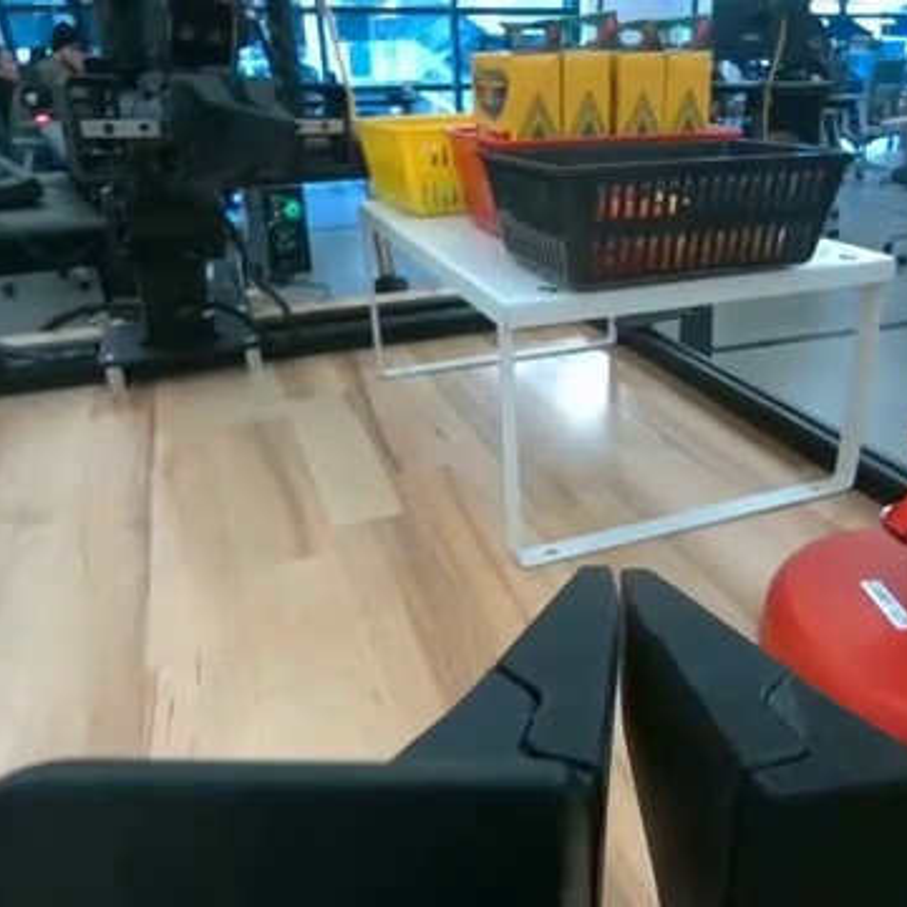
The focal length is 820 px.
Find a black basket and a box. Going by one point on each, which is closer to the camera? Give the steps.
Black basket: pixel (626, 212), depth ≈ 34.1 cm
Box: pixel (515, 76), depth ≈ 42.7 cm
Compare the depths: 34.1 < 42.7
Answer: black basket
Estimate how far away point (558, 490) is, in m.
0.488
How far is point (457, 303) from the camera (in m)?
0.789
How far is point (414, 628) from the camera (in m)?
0.370
